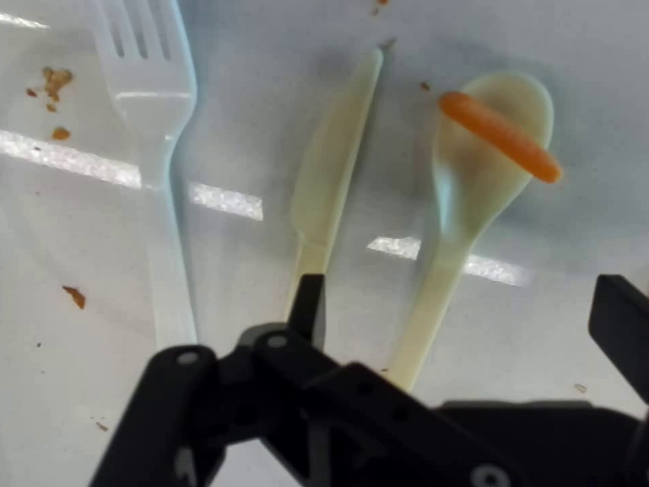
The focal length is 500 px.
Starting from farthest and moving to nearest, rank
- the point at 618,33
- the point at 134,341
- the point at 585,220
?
the point at 134,341
the point at 585,220
the point at 618,33

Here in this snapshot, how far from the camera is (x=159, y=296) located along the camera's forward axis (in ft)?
0.600

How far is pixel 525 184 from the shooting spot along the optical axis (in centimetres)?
16.4

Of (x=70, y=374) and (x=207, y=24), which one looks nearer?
(x=207, y=24)

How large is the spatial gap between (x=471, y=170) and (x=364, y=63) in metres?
0.048

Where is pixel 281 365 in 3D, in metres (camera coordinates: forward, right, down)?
(0.107, -0.009, 0.026)

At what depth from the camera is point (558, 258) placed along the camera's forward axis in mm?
173

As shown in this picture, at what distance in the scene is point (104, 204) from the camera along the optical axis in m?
0.173

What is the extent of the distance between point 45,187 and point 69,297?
4.1cm

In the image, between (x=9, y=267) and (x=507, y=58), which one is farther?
(x=9, y=267)

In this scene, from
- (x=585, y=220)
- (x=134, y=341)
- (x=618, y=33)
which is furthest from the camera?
(x=134, y=341)

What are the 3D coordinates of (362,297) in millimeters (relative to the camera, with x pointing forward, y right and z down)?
(181, 14, 20)

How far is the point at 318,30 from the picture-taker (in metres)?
0.151

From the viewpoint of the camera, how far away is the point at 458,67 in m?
0.153

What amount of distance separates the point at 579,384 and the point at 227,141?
0.162 meters

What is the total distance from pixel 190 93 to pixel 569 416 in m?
0.134

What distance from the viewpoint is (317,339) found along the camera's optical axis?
13.5 cm

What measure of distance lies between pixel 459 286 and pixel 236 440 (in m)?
0.097

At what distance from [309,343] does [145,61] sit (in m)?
0.098

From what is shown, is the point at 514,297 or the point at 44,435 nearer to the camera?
the point at 514,297

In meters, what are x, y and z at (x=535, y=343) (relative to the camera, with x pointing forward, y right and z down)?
(0.185, 0.081, 0.039)

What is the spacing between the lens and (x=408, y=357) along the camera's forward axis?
7.45 inches

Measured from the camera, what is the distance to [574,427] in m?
0.087
